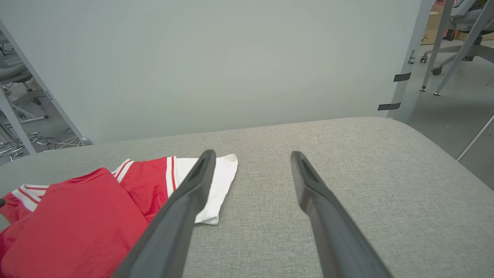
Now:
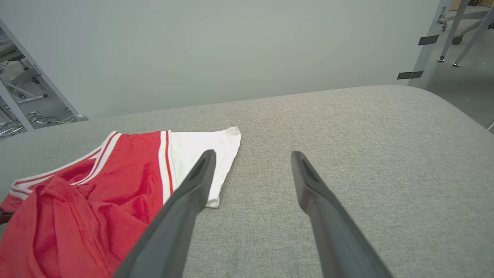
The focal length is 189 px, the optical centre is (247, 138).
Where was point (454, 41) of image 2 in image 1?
[434, 72]
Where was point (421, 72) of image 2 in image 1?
[399, 103]
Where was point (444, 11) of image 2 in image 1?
[413, 53]
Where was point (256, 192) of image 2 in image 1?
[250, 211]
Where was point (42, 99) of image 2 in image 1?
[43, 120]
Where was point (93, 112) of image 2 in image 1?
[97, 135]
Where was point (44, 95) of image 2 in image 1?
[45, 117]
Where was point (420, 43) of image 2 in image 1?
[395, 80]
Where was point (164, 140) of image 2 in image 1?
[170, 165]
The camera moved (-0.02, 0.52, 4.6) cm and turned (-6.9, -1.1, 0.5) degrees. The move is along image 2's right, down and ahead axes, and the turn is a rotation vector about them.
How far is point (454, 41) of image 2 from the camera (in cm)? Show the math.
Match in image 1: (434, 72)
Lens distortion: too large to triangulate
Depth by eye ≈ 138.1 cm
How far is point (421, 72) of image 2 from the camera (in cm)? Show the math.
Match in image 1: (399, 103)
Lens distortion: too large to triangulate
Depth by eye ≈ 51.6 cm
